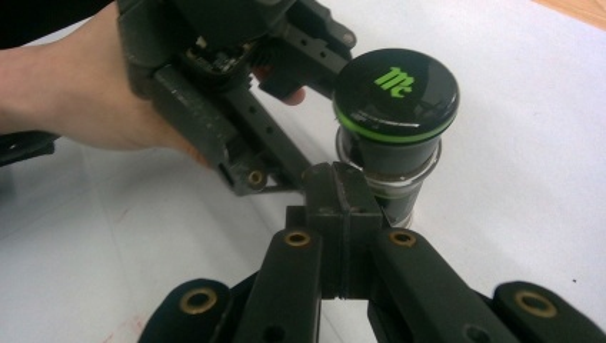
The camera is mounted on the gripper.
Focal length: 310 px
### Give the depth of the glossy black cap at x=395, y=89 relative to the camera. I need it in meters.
0.099

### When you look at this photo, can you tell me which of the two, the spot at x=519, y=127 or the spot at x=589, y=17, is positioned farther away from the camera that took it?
spot at x=589, y=17

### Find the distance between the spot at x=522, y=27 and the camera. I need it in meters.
0.253

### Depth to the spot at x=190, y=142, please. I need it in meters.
0.123

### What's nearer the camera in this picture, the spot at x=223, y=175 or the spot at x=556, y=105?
spot at x=223, y=175

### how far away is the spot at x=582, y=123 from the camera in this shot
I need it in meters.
0.202

